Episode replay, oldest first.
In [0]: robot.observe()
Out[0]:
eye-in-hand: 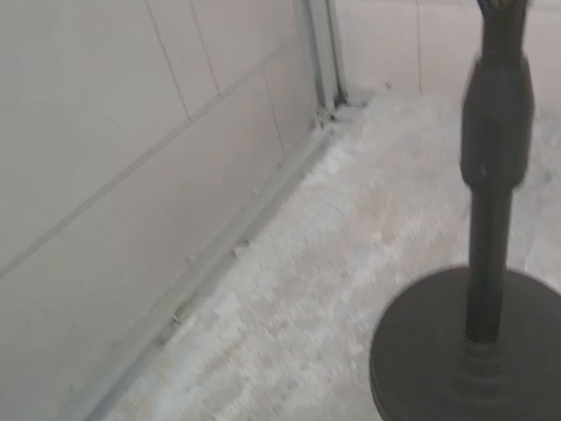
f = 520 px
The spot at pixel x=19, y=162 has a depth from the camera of 0.309 m.
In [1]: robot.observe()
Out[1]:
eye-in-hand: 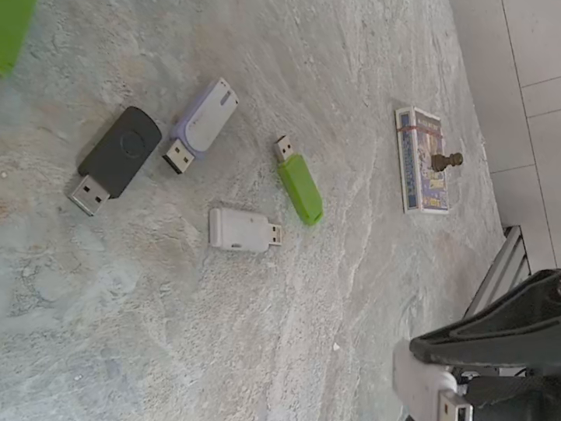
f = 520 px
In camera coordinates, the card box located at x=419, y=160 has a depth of 0.442 m.
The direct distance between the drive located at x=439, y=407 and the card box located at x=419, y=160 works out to 0.327 m.
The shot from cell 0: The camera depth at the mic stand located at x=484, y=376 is 0.212 m.
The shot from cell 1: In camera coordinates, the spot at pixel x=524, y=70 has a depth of 0.607 m.
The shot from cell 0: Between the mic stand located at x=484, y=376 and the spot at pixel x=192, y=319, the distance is 0.165 m.
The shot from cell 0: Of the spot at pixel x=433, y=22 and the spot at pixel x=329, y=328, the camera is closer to the spot at pixel x=329, y=328.
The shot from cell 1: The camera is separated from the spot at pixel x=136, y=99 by 0.267 m.
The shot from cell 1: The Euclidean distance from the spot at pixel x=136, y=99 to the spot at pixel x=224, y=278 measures 0.092 m.
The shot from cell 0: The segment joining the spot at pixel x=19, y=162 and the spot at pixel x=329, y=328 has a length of 0.179 m.
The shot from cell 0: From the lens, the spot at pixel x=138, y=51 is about 0.355 m away.
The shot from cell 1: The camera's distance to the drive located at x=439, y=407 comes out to 0.138 m.
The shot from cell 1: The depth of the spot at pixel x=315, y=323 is 0.338 m.
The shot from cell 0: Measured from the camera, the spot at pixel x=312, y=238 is 0.333 m away.
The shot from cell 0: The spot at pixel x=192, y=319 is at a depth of 0.307 m.
